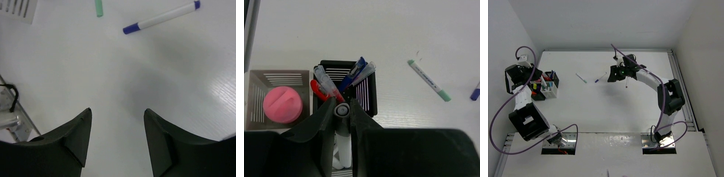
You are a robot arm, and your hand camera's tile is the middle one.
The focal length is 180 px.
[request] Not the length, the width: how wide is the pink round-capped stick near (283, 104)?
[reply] 0.042 meters.
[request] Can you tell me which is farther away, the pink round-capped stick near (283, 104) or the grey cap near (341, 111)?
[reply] The pink round-capped stick.
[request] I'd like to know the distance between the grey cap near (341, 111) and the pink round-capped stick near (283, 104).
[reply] 0.096 meters.
